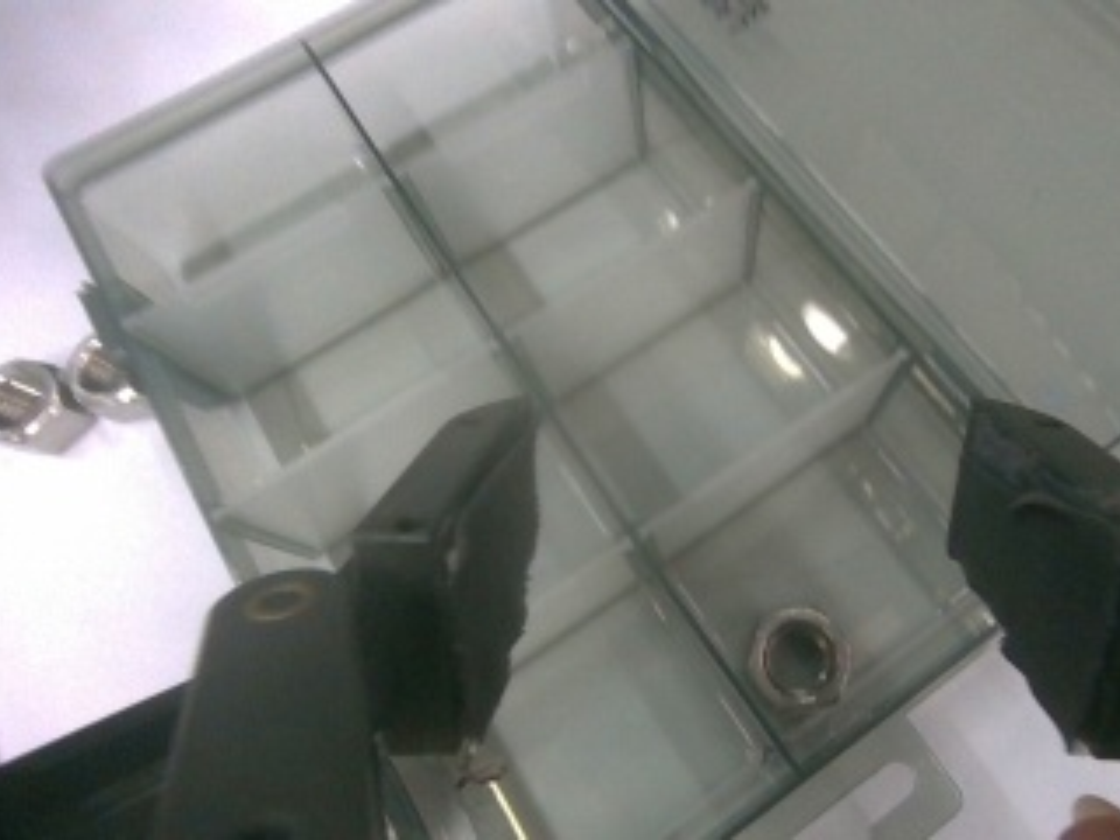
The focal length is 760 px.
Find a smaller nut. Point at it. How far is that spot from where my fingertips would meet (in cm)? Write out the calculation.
Where the fingertips would meet: at (731, 463), depth ≈ 11.2 cm
Smaller nut: at (29, 414), depth ≈ 18.8 cm
Forward = object depth − fingertip depth = 18.8 − 11.2 = 7.6 cm
Right of the fingertips ≈ -16.9 cm
Down from the fingertips ≈ -0.8 cm
Distance = √(forward² + right² + down²) = √(7.6² + (-16.9)² + (-0.8)²) = 18.5 cm
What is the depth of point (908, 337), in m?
0.147
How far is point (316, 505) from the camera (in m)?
0.158
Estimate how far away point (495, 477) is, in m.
0.080
